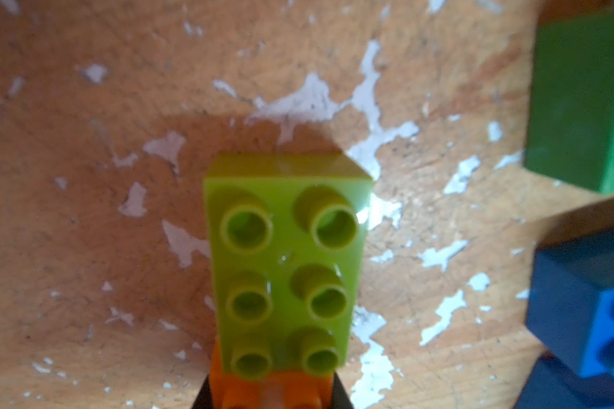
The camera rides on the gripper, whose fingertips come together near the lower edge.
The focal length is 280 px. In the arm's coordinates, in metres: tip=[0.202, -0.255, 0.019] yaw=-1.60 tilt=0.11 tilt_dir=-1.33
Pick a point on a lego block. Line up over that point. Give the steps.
Lego block: pixel (599, 121)
Spot straight below the gripper: (274, 387)
Error right in the picture ≈ 0.062 m
Error up in the picture ≈ 0.081 m
Picture right, in the arm's axes = (cos(yaw), sin(yaw)) = (cos(-1.60), sin(-1.60)) = (-0.029, -1.000)
Picture up, in the arm's axes = (-sin(yaw), cos(yaw)) = (1.000, -0.029)
Move = error right × picture right + error up × picture up = 0.062 × (-0.029, -1.000) + 0.081 × (1.000, -0.029) = (0.079, -0.064) m
Target = tip + move = (0.202, -0.255) + (0.079, -0.064) = (0.281, -0.319) m
Length of the move = √(0.079² + (-0.064)²) = 0.102 m
Already lined up (within 0.02 m)? 0.102 ≥ 0.02, so no
